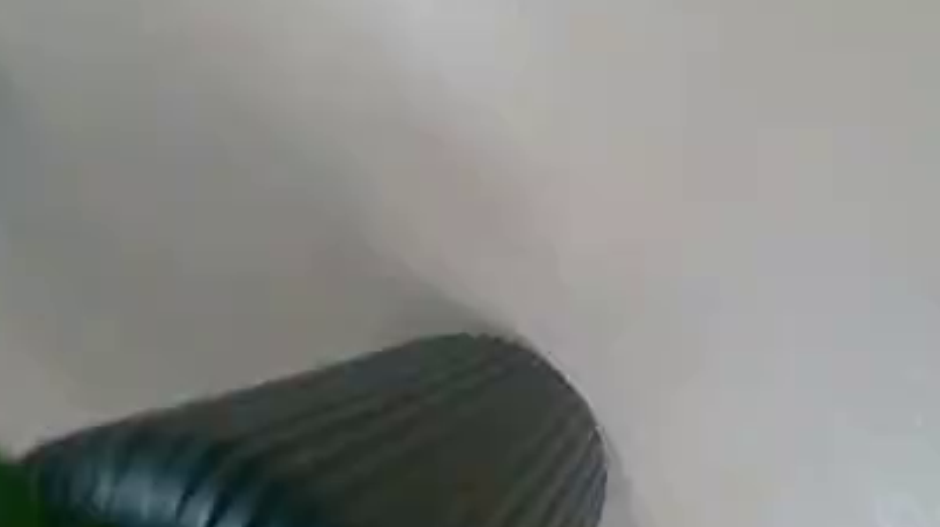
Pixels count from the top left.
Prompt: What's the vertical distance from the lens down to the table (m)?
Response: 0.309 meters

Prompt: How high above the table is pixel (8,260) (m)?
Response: 0.000 meters

